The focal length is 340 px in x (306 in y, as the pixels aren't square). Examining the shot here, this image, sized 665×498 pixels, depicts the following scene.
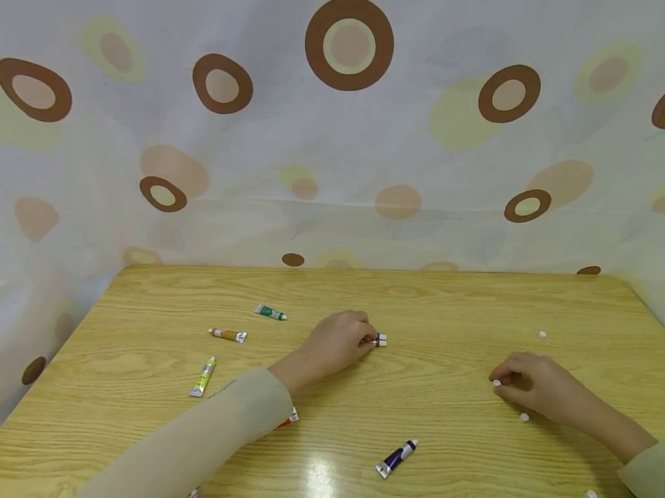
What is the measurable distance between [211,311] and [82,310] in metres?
0.224

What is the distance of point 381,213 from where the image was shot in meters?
0.568

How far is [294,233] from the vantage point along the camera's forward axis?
0.623 metres

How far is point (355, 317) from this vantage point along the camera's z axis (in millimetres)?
487

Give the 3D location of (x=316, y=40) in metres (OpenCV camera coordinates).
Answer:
(-0.017, -0.262, 0.392)

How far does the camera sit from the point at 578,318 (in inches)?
22.64

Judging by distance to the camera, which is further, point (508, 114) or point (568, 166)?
point (568, 166)

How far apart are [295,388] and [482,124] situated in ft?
1.471

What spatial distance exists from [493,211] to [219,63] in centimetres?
45.8

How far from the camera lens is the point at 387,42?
0.390 metres

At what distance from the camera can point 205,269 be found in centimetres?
69.9

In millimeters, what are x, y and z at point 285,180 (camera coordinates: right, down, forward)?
(-71, -115, 530)

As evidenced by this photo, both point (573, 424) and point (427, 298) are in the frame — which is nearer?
point (573, 424)

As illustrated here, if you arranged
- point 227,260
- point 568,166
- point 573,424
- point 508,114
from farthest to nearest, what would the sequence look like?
point 227,260 → point 568,166 → point 508,114 → point 573,424

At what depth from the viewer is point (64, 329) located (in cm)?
58.6

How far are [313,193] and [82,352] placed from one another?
17.89 inches

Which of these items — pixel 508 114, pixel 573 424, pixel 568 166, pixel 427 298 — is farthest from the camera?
pixel 427 298

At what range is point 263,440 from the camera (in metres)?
0.445

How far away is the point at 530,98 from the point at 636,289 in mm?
464

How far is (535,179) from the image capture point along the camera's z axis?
0.508 metres

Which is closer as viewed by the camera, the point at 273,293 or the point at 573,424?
the point at 573,424

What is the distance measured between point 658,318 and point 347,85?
2.223 ft

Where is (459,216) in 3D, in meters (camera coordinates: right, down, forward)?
(0.214, -0.061, 0.565)
